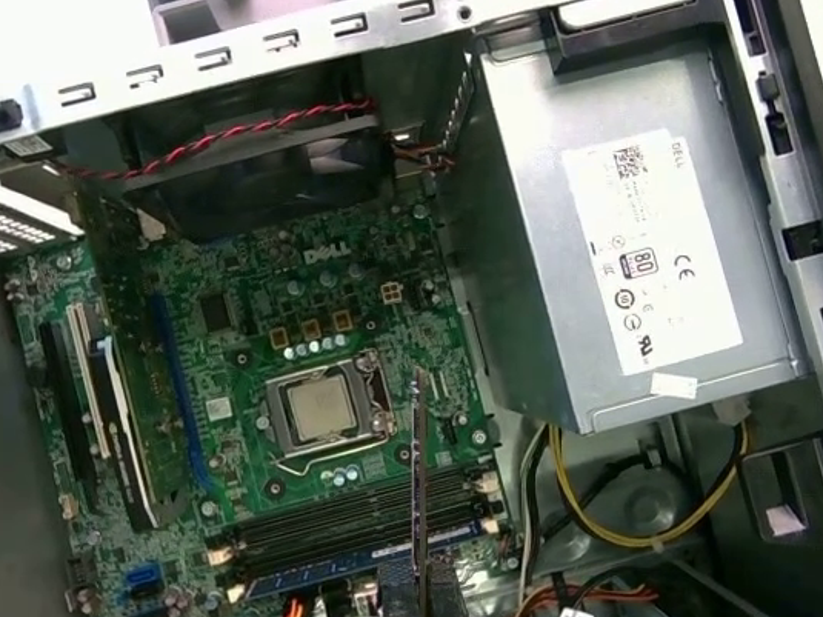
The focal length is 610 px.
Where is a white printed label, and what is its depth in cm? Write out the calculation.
Position in the image: (649, 246)
Opposite edges: (621, 140), (684, 360)
Size in the image = √((684 - 621)² + (360 - 140)²) = 229 px
True size ≈ 7.7 cm
Distance = focal length × true size / size in the image = 610 × 7.7 / 229 = 20.5 cm
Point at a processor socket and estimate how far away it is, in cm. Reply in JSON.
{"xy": [319, 408], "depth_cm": 33.9}
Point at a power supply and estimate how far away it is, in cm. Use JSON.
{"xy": [554, 342], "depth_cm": 20.6}
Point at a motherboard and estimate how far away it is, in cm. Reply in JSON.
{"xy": [400, 303], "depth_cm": 34.6}
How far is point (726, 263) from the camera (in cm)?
20.5
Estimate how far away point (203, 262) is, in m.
0.345
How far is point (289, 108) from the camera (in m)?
0.205
